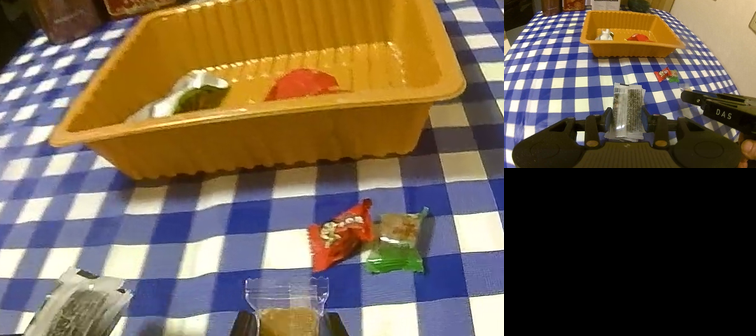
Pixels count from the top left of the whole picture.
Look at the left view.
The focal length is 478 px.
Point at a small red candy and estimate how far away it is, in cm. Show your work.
Position in the image: (343, 234)
Opposite edges: (333, 218), (351, 255)
Span in the image = √((351 - 333)² + (255 - 218)²) = 41 px
Real span ≈ 2.3 cm
Distance from the camera = focal length × real span / span in the image = 478 × 2.3 / 41 = 26.8 cm
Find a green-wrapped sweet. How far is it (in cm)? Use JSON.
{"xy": [397, 243], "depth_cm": 24.2}
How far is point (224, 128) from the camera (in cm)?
29.1
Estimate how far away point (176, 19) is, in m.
0.430
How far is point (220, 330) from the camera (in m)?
0.244
